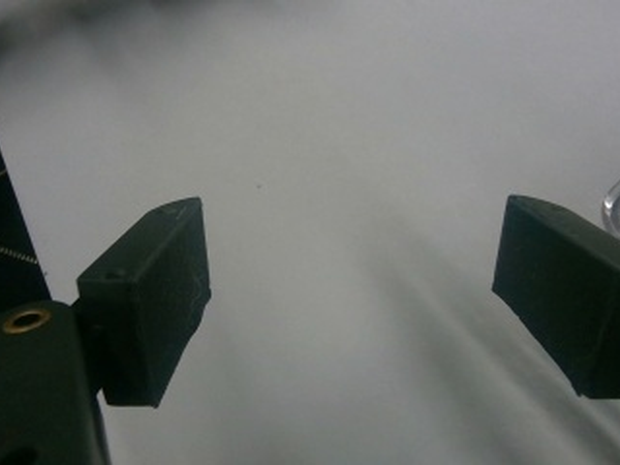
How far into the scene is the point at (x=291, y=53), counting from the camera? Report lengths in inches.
It's about 9.5 inches away.
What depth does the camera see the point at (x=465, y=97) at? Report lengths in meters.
It's roughly 0.194 meters from the lens.
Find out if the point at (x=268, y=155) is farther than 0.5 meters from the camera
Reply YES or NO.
NO
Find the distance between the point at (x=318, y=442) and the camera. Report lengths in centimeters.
It's roughly 14.7 centimeters from the lens.
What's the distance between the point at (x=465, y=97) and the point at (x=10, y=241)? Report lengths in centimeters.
Close to 27.9 centimeters.
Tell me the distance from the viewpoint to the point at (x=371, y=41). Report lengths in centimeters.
Approximately 22.8 centimeters.
